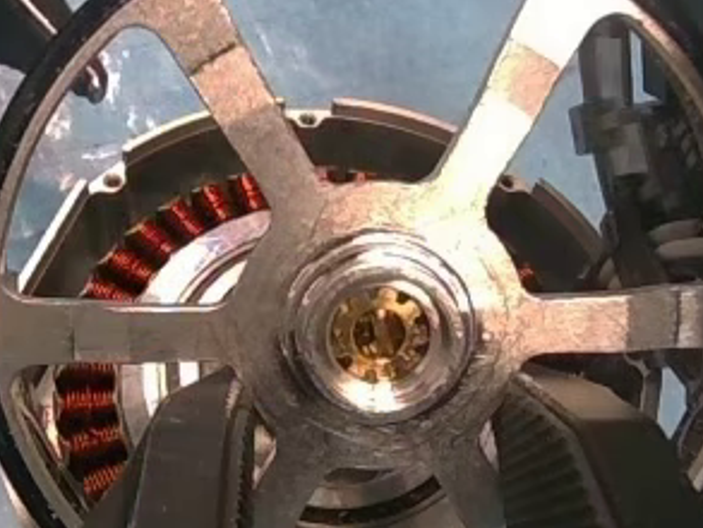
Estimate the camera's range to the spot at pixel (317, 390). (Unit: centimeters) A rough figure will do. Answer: 9 cm
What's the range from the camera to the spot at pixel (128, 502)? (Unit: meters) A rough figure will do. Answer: 0.07 m
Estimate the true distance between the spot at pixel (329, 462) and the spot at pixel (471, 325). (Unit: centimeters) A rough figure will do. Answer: 2 cm
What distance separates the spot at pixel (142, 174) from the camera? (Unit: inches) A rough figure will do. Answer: 6 in
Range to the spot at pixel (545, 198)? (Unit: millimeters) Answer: 155 mm
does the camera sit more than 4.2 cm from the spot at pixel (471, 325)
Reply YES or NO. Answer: YES
